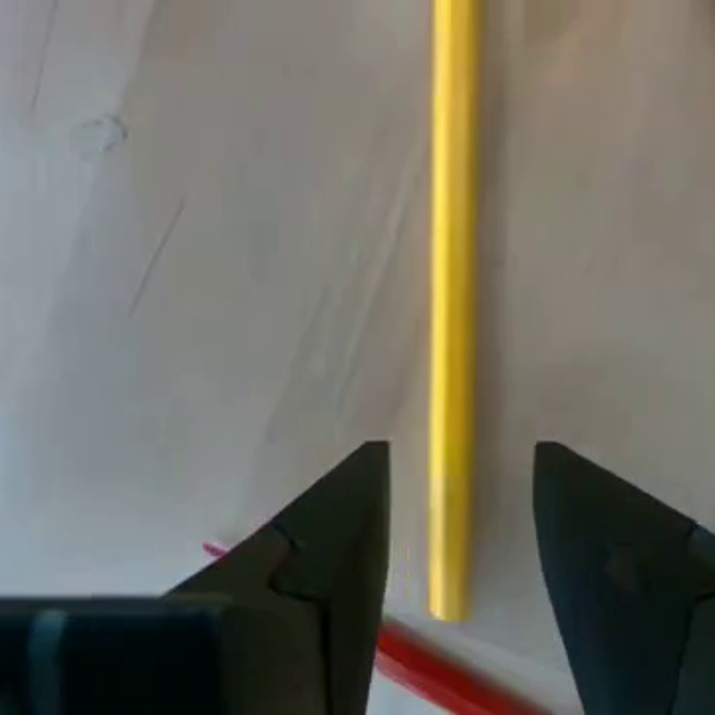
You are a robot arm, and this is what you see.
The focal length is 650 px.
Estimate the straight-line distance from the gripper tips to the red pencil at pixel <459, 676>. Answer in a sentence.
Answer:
The red pencil at pixel <459, 676> is located 0.05m from the end effector's fingertips.
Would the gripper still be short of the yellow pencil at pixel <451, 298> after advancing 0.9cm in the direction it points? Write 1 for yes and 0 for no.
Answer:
1
